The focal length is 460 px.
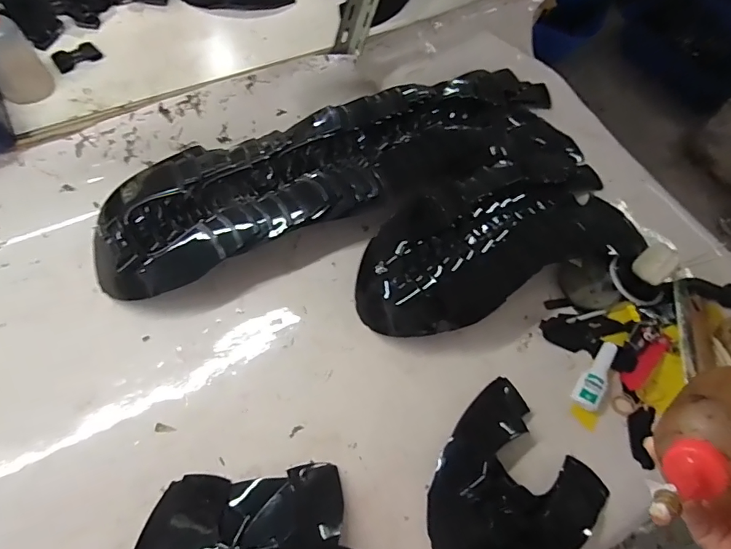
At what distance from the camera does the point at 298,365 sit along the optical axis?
1.866 ft

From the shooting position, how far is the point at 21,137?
0.58m

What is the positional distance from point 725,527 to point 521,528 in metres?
0.22

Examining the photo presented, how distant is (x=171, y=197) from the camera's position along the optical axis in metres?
0.59

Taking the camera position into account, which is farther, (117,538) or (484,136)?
(484,136)

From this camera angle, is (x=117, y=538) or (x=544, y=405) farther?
(x=544, y=405)

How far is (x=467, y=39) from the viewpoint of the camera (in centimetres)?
80.6

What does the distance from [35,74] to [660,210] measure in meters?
0.94

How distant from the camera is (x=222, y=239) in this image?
21.94 inches

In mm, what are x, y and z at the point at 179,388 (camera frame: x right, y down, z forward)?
(-226, 138, 543)

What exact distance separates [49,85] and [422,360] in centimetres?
62.5

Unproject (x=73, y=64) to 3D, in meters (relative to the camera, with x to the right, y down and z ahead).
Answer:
(-0.420, -0.302, 0.641)

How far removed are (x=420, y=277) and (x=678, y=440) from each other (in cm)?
33.5

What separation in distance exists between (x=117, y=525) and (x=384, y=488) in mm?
286

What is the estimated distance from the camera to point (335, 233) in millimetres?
657

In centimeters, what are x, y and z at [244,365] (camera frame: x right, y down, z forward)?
(-15.2, 11.4, 56.5)

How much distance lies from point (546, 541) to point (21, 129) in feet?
2.64

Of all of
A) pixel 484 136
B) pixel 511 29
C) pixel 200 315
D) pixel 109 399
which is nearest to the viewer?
pixel 109 399

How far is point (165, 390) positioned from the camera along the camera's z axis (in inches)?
21.28

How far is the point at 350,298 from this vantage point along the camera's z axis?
61.1cm

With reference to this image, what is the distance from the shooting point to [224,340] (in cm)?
58.1

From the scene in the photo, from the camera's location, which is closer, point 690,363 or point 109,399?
point 109,399

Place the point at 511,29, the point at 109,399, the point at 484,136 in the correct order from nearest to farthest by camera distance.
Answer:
the point at 109,399 → the point at 484,136 → the point at 511,29
